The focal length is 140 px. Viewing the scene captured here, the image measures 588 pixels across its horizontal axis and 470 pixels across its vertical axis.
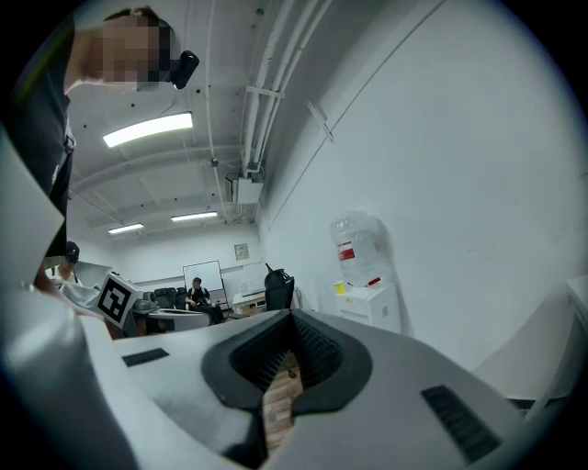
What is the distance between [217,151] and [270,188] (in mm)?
1287

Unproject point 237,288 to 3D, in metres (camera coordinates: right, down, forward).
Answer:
(-1.803, 1.553, 4.125)

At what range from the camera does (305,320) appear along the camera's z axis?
91 mm

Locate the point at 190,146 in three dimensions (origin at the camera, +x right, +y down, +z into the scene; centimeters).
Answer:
(-185.3, -168.5, 186.7)

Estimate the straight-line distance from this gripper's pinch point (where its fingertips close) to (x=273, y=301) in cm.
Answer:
119.9

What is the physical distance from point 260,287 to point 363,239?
77.08 inches

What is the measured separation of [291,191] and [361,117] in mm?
1326

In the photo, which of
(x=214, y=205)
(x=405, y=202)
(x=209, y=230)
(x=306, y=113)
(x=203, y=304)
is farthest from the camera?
(x=209, y=230)

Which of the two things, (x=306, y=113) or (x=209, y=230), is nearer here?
(x=306, y=113)

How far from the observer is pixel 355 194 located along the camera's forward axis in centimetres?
96.2

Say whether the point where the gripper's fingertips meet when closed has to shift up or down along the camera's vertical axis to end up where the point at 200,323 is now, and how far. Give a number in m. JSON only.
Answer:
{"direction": "down", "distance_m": 0.082}

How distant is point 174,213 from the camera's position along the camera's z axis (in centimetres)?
317.0

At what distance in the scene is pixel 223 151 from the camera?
2.185 meters

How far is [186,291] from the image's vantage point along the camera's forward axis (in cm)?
294.7

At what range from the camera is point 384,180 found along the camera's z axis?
729mm

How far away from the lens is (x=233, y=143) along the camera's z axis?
214.8 cm

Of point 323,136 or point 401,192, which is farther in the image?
point 323,136

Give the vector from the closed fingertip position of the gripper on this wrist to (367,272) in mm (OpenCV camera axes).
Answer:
(437, 134, 636)

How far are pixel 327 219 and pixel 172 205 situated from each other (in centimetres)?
401.6

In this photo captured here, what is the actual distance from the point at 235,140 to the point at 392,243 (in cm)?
288.7

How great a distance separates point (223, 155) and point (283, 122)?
127.0 cm

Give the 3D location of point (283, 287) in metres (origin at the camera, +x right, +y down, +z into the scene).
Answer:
(-0.104, 0.470, 1.323)

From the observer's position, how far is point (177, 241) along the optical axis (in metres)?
3.754

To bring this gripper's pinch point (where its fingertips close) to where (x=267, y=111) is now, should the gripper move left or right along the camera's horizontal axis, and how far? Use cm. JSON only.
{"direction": "left", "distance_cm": 28.1}

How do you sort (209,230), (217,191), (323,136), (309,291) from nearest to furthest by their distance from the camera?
(323,136), (309,291), (217,191), (209,230)

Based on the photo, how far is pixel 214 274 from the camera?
3.659 m

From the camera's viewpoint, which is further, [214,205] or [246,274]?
[246,274]
